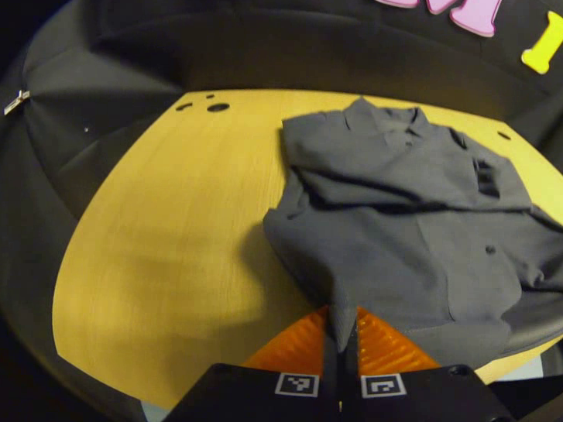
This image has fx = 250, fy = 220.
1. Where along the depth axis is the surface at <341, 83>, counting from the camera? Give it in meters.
~0.572m
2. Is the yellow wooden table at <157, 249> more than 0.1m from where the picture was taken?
yes
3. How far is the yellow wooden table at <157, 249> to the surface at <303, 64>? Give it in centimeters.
~56.4cm
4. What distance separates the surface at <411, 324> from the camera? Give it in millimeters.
~164mm
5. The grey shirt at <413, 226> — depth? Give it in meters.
~0.250m
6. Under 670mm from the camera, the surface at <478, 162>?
yes
